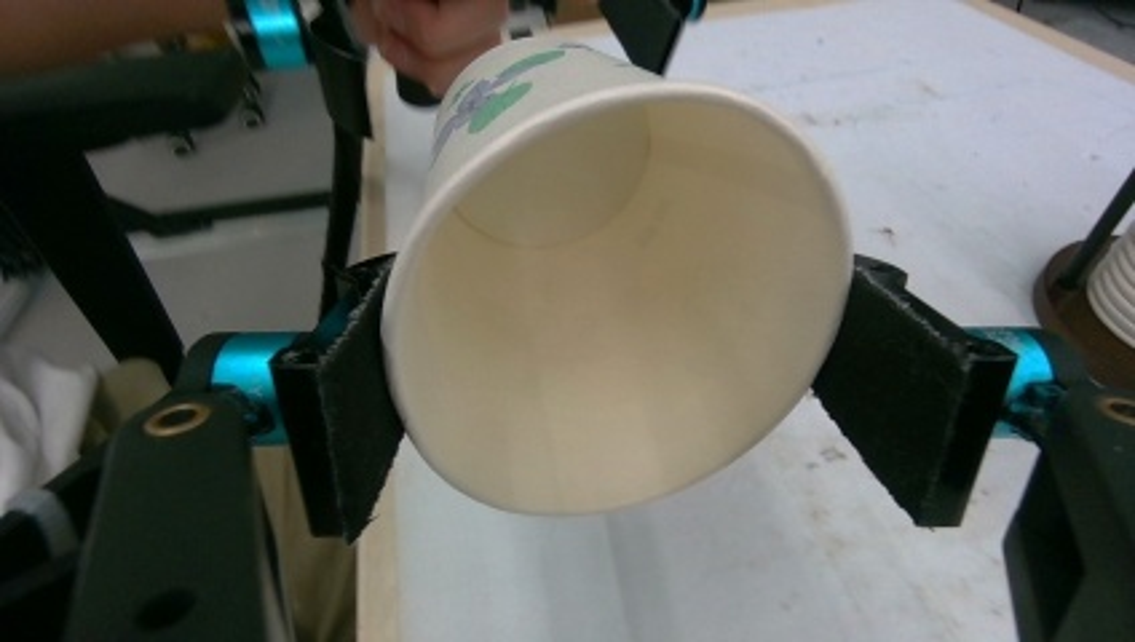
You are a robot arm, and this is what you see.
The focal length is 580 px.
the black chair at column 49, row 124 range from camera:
35 cm.
